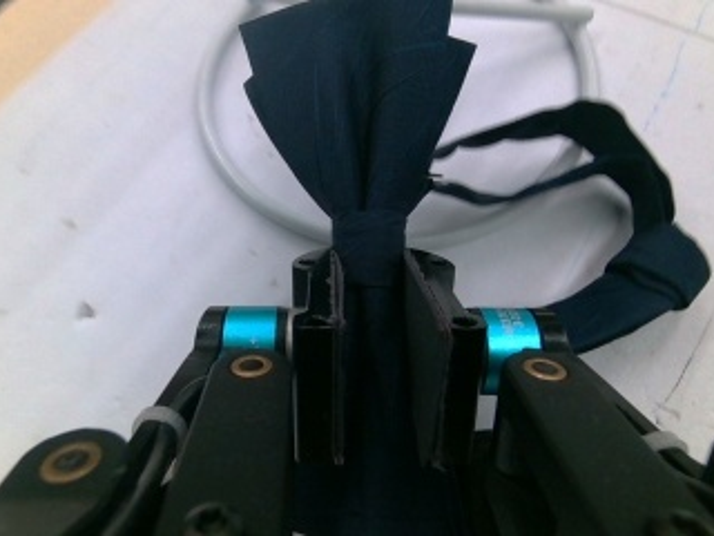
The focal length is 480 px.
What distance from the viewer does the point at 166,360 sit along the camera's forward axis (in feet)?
0.45

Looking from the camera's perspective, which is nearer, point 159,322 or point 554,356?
point 554,356

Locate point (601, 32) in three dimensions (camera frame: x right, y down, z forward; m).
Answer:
(0.086, -0.083, 0.176)

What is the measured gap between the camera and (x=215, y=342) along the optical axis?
0.08 meters

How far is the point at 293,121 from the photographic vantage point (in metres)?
0.09

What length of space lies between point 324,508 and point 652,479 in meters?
0.05

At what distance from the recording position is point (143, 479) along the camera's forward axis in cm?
5.6

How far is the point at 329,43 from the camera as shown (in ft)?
0.29

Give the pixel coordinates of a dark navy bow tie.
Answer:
(369,135)

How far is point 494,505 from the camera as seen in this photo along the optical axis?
0.244 feet

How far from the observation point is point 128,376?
134 mm

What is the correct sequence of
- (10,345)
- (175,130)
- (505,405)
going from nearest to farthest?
1. (505,405)
2. (10,345)
3. (175,130)

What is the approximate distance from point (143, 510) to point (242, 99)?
0.488ft

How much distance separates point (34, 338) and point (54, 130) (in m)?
0.08

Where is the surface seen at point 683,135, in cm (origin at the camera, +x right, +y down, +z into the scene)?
(10.2, -4.2, 15.9)

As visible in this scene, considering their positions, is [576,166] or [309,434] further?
[576,166]

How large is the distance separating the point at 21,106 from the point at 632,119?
21.7 cm

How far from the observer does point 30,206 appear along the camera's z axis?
157 millimetres
